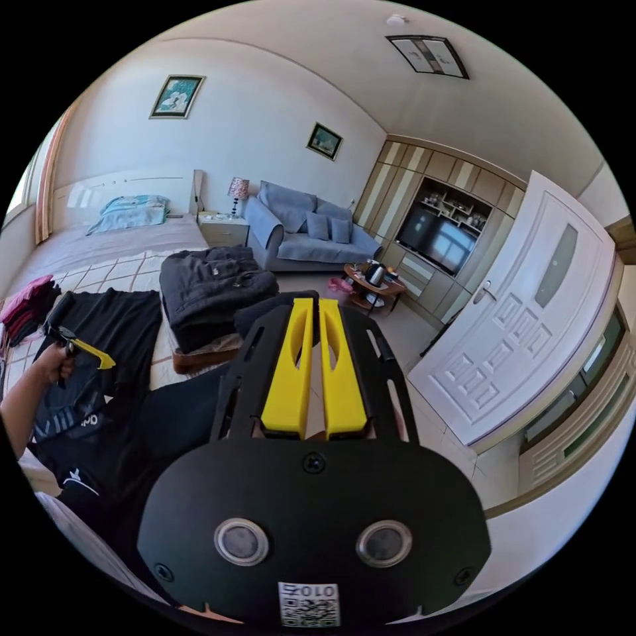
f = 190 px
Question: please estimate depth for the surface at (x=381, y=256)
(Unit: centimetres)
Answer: Estimated at 414.7 cm.

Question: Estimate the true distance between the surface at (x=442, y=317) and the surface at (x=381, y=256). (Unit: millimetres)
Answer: Approximately 1987 mm.

